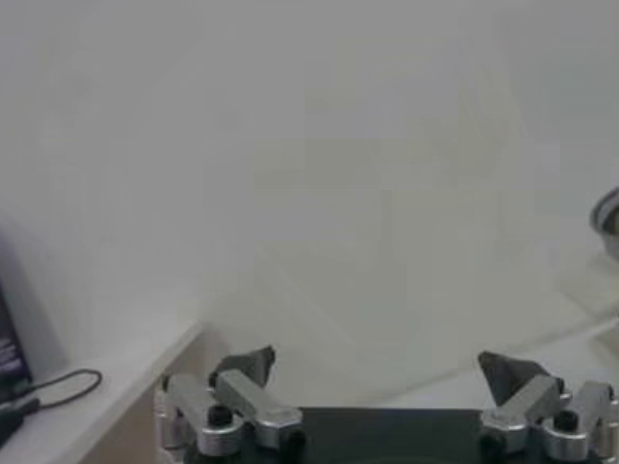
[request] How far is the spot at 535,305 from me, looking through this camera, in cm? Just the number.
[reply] 68.8
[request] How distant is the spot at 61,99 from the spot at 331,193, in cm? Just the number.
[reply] 40.5
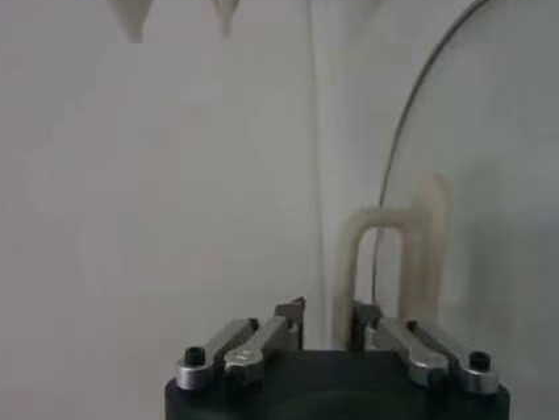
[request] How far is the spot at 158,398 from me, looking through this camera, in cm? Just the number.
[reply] 59.9
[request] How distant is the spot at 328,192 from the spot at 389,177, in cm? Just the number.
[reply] 20.6
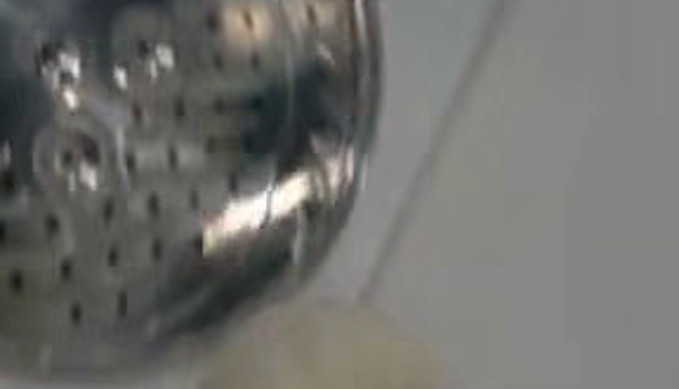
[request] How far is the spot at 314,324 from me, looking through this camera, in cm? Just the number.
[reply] 23.6
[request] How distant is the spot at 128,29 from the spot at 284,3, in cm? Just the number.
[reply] 9.0
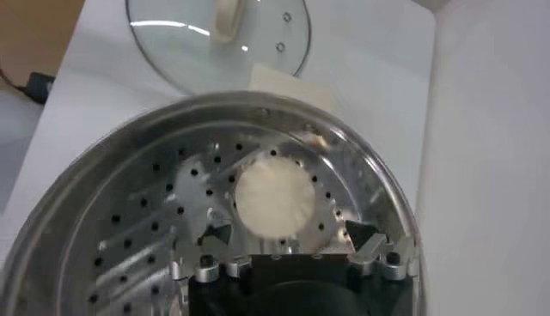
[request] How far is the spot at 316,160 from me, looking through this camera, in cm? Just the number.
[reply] 27.9
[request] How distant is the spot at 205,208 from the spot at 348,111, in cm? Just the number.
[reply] 31.7
